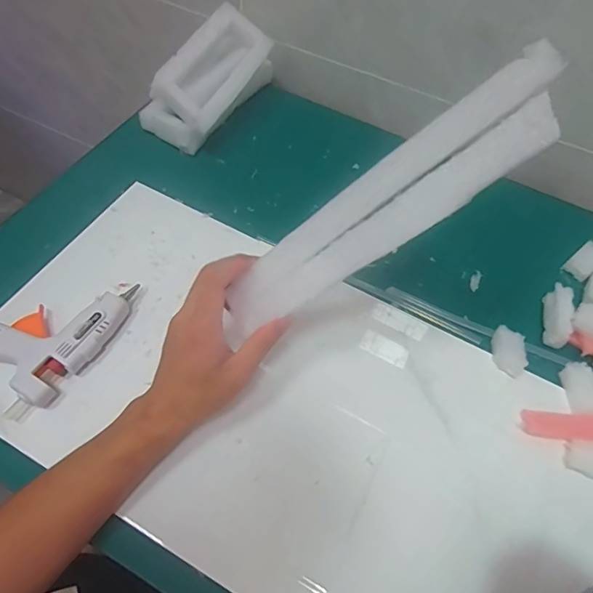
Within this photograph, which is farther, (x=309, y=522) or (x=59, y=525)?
(x=309, y=522)

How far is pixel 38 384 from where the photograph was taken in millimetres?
406

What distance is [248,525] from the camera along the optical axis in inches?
15.13

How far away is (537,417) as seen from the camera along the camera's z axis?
0.442 metres

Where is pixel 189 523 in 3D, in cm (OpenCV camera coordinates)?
(-8.6, 18.3, 38.0)

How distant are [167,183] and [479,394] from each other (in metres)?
0.437

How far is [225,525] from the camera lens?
0.383m

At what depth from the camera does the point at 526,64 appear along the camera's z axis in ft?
0.852

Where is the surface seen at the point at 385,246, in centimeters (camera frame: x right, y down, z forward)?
(6.2, -3.5, 33.0)

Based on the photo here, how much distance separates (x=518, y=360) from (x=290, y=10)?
0.535 meters

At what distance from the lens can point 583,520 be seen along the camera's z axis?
1.308ft

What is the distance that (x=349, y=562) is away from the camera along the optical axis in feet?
1.235

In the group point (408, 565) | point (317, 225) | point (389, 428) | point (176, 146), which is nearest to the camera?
point (317, 225)

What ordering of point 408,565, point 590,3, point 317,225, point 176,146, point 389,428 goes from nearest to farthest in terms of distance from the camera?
point 317,225 < point 408,565 < point 389,428 < point 590,3 < point 176,146

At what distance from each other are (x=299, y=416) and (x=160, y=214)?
285mm

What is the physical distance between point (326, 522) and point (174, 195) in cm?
41.2

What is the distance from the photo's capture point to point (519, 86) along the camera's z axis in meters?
0.265

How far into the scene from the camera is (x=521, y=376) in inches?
18.18

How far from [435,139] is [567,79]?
355mm

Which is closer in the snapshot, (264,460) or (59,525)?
(59,525)

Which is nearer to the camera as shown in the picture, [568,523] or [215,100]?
[568,523]

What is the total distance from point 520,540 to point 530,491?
42 millimetres

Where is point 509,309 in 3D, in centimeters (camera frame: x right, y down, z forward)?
(23.3, 1.5, 51.9)
